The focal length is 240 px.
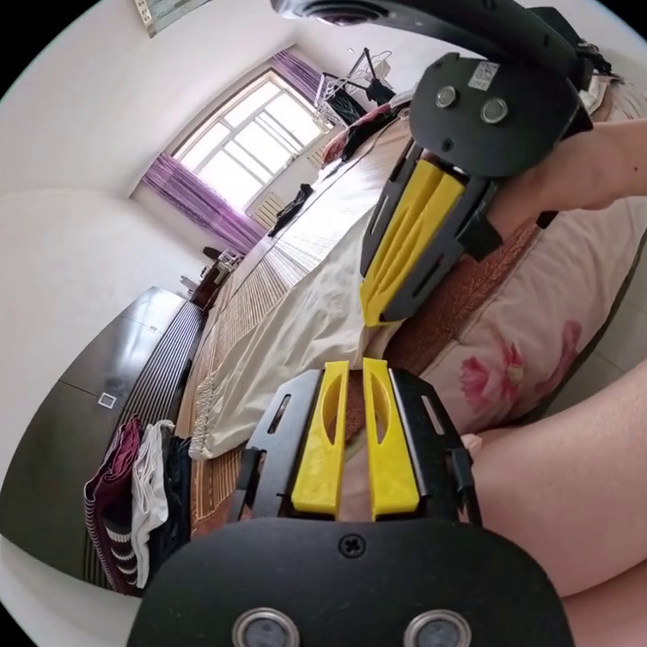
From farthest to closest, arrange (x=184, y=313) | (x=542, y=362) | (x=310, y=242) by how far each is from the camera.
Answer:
1. (x=184, y=313)
2. (x=310, y=242)
3. (x=542, y=362)

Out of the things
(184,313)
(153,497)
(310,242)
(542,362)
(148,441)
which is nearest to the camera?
(542,362)

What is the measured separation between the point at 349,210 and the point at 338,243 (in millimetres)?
401

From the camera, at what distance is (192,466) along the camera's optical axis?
3.220ft

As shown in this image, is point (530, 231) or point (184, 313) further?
point (184, 313)

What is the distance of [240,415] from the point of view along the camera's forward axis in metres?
0.728

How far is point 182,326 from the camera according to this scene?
3.414 metres

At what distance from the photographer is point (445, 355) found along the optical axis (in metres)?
0.404

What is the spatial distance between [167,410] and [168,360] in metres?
0.768

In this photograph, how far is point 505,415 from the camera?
407mm

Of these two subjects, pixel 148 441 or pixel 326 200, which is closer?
pixel 148 441

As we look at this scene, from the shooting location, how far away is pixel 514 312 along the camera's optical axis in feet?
1.175

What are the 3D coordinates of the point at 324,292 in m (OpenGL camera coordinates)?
(0.002, 0.105, -0.823)

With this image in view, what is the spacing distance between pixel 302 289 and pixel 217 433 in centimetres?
64.4

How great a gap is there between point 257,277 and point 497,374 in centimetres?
190.4

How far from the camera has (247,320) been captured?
59.02 inches

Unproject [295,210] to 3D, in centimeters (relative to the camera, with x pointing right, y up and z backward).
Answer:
(-34.3, 129.6, -269.0)

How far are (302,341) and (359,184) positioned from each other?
126.3cm

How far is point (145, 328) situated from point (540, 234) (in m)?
3.809

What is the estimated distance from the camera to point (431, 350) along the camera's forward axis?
0.422m

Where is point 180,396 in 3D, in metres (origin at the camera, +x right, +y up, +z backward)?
(-1.615, -0.747, -2.401)

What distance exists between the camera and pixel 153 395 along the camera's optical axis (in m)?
2.151
